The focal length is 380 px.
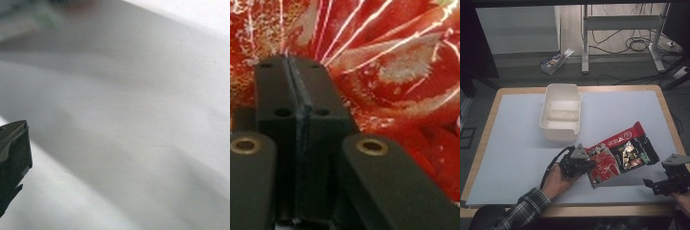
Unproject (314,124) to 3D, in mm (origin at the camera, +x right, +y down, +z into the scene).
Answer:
(-7, 2, 80)

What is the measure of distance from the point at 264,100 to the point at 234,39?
2.6cm

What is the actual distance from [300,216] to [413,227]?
31 millimetres

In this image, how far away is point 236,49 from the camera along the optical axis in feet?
0.328

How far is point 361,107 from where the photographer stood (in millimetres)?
105

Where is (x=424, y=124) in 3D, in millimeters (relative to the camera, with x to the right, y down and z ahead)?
(20, 2, 106)

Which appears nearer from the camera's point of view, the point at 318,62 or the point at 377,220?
the point at 377,220

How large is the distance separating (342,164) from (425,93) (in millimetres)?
42

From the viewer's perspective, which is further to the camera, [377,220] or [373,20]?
[373,20]

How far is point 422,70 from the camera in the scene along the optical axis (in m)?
0.107

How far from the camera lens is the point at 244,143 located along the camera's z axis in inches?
2.85

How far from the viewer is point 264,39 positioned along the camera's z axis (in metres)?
0.104

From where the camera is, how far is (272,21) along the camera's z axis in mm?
104

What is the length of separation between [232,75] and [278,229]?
45 mm

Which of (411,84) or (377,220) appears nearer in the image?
(377,220)

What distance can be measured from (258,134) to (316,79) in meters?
0.027

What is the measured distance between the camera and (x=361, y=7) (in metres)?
0.109

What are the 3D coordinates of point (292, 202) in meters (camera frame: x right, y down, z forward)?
(-0.012, 0.019, 0.082)

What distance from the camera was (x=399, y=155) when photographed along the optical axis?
0.246ft

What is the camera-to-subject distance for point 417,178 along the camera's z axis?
0.228 feet

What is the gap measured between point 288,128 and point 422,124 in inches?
1.61
